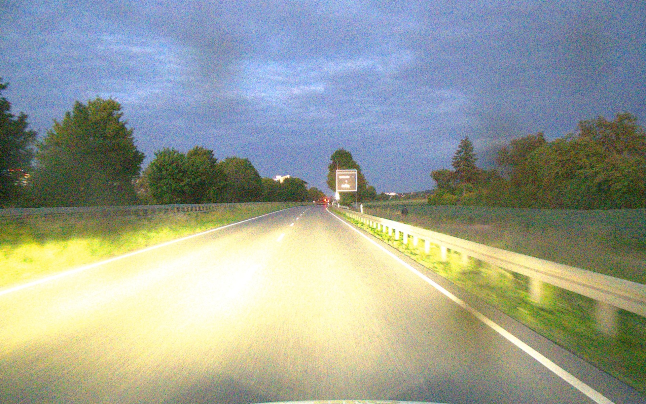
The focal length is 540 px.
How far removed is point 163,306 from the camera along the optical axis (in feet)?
25.6

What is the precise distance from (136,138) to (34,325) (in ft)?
165

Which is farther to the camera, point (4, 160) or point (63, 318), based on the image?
point (4, 160)

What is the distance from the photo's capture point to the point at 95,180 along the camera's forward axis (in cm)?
5048

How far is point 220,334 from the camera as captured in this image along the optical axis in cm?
622

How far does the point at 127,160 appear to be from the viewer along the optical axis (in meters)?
55.6

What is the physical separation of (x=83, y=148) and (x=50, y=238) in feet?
120

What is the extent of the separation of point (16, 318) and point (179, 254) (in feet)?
26.5

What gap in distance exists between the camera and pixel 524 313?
7585 mm

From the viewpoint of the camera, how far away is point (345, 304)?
8074mm

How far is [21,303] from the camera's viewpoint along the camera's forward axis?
7.73 meters

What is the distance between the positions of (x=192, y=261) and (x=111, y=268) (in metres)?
2.08

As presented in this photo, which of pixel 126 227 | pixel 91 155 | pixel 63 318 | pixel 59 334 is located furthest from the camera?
pixel 91 155

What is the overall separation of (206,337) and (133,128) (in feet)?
165

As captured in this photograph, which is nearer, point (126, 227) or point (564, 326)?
point (564, 326)

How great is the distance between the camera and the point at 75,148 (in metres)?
45.8

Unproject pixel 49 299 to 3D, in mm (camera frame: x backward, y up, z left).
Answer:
(-8219, -1447, 4211)

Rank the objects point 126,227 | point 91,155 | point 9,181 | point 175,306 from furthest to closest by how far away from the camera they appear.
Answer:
point 91,155
point 9,181
point 126,227
point 175,306

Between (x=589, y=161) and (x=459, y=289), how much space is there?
7839 cm

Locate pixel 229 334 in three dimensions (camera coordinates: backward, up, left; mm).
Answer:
(-6325, -1500, 1144)

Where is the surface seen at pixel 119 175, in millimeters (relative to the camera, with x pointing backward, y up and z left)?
(-56467, 2305, 21691)

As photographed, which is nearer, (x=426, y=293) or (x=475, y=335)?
(x=475, y=335)

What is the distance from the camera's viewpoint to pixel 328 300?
8416 millimetres
